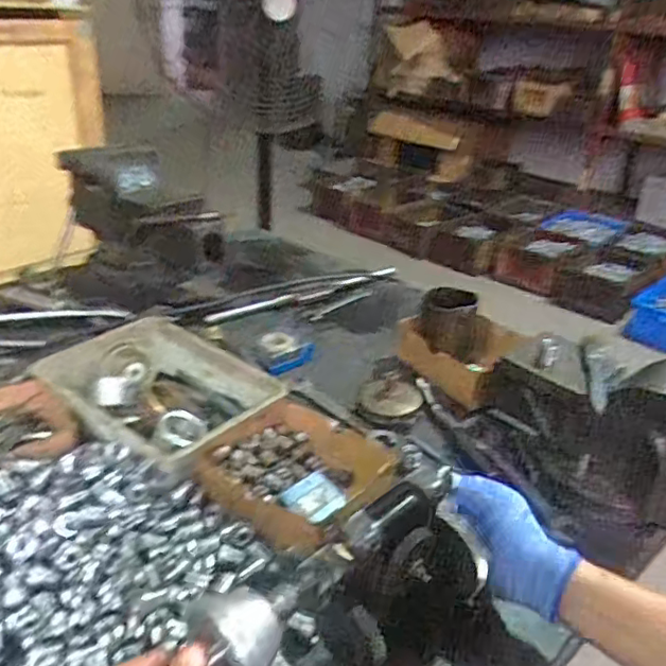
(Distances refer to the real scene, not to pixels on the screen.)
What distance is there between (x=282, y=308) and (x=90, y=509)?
0.532m

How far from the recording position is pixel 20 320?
947mm

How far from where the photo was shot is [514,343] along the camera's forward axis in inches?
35.00

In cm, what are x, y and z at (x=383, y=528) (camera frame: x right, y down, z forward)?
(3.1, 12.1, 40.0)

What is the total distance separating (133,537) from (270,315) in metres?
0.499

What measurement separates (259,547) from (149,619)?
0.373 ft

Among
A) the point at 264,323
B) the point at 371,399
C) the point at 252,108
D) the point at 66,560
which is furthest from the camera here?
the point at 252,108

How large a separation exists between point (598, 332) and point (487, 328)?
171.4 centimetres

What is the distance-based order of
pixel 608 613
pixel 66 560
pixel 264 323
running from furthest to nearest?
pixel 264 323 → pixel 66 560 → pixel 608 613

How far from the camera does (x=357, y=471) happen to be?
685mm

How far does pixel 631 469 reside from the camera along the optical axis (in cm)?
65.8

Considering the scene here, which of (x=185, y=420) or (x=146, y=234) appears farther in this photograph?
(x=146, y=234)

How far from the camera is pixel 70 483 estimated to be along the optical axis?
1.982 ft

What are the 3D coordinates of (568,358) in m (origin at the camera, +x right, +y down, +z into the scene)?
(0.256, 0.028, 0.698)

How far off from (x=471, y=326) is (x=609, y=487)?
11.29 inches

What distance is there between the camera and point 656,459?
25.38 inches

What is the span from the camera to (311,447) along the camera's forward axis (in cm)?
69.9

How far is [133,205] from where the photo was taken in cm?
105.5

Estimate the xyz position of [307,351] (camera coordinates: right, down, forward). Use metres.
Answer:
(-0.036, 0.026, 0.898)

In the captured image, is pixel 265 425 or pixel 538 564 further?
pixel 265 425

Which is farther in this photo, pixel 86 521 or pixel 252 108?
pixel 252 108

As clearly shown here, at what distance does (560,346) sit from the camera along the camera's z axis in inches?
27.74

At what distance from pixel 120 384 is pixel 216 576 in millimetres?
269
